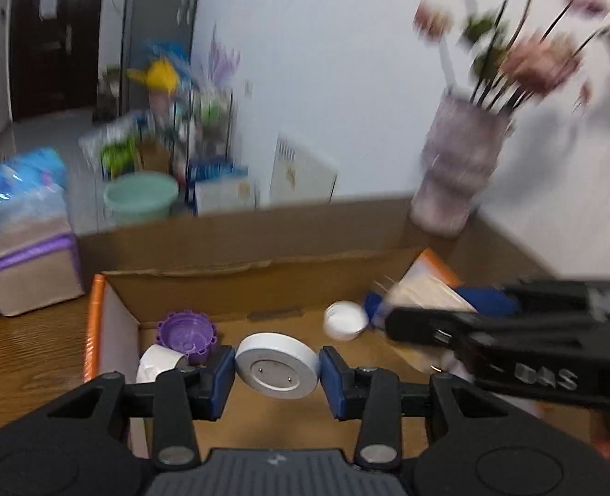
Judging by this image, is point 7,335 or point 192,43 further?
point 192,43

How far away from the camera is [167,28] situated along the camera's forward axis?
215.8cm

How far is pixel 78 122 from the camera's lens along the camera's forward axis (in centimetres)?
314.4

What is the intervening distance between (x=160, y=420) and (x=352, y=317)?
287 millimetres

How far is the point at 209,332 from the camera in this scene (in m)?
0.284

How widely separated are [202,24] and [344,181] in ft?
6.218

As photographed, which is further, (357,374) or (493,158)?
(493,158)

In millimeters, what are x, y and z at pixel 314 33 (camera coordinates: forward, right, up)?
(1139, 48, 817)

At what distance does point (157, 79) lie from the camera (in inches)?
80.48

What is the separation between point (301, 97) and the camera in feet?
4.225

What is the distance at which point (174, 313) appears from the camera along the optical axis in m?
0.292

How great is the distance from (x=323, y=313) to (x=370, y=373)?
0.260m

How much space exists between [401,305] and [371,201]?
1.606 ft

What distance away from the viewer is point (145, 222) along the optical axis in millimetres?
441

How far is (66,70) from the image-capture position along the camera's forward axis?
9.994 ft

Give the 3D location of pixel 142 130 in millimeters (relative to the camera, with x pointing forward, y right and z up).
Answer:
(2292, -1202, 902)

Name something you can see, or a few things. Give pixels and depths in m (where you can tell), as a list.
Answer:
- white disc [277,372]: 0.139 m
- cardboard box [262,257]

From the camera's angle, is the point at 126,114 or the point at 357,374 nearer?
the point at 357,374
